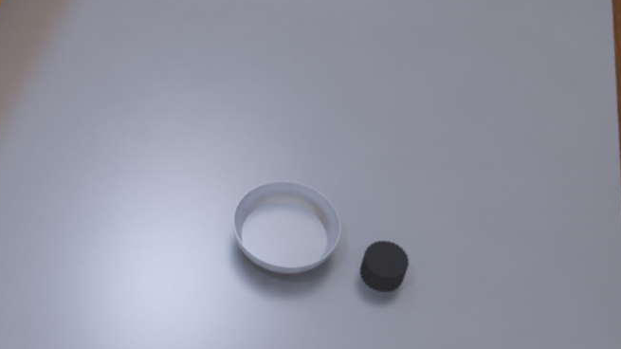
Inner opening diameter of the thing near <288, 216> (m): 0.113 m
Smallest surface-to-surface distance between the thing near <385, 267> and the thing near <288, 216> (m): 0.030 m
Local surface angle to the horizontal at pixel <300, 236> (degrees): 0°
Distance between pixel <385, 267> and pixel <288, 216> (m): 0.126 m
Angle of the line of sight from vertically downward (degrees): 41°
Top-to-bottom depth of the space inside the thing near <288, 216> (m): 0.025 m
